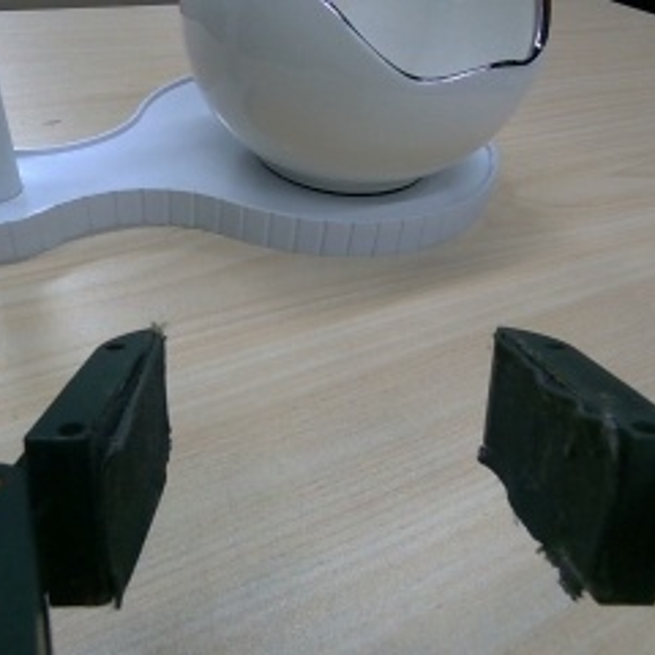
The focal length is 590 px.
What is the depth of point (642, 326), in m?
0.210
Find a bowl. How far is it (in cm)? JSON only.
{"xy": [364, 88], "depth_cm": 17.9}
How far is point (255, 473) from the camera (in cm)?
14.8
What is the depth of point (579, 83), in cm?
41.6
